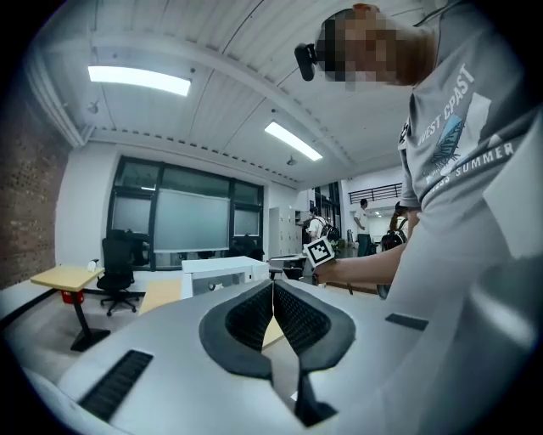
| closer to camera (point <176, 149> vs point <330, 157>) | point <176, 149> |
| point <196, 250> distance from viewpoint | 2.6m |
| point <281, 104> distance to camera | 1.4m |
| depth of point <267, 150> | 2.7m |
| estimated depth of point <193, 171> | 2.7m |
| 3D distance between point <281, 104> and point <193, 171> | 2.5m |
